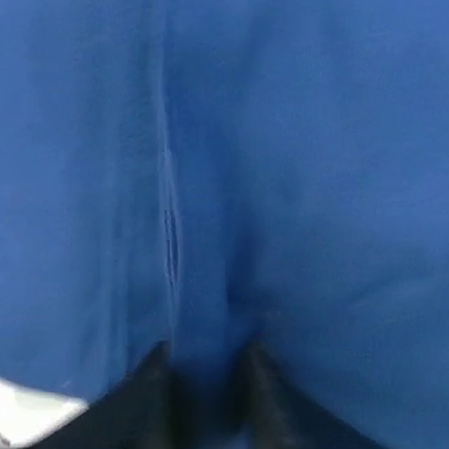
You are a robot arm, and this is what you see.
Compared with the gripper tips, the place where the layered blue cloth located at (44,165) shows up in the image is higher.
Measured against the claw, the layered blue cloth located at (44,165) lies left.
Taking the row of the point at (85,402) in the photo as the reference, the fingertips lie above it.
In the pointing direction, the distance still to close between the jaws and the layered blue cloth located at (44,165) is 49mm.
